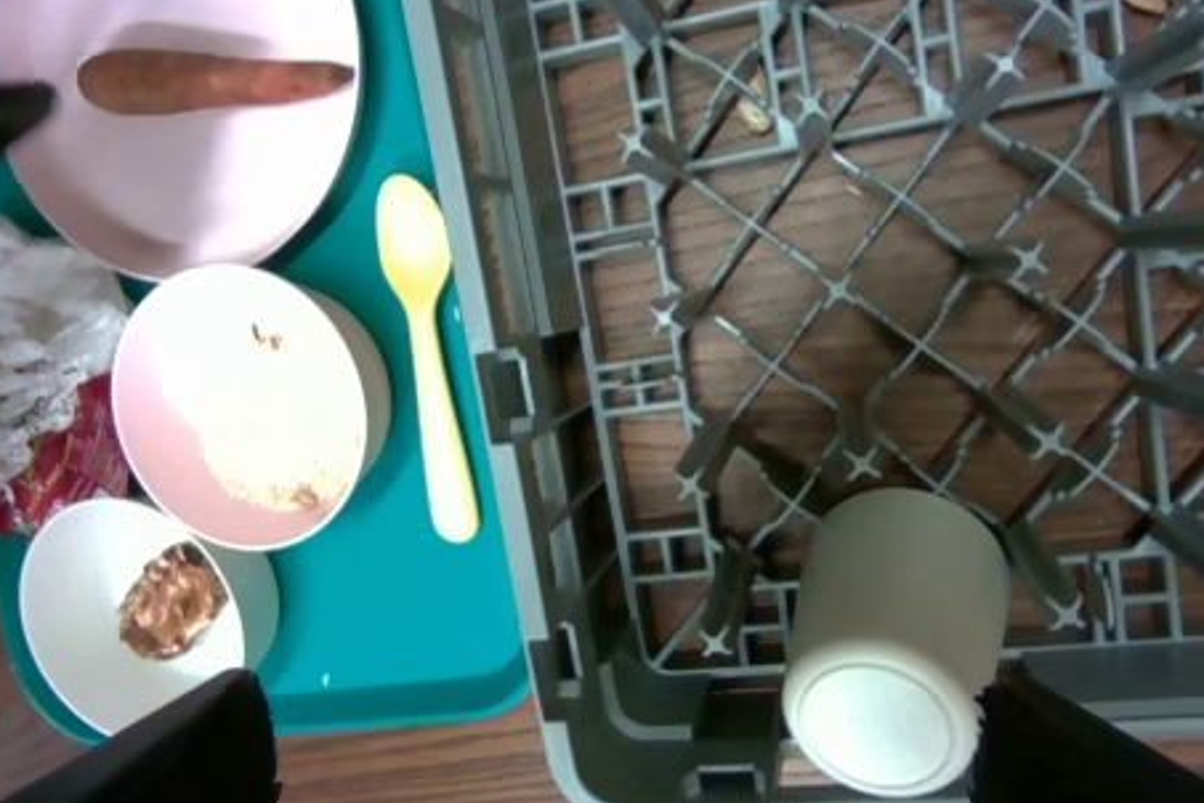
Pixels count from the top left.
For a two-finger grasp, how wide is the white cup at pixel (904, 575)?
2.4 inches.

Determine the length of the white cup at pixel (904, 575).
4.1 inches.

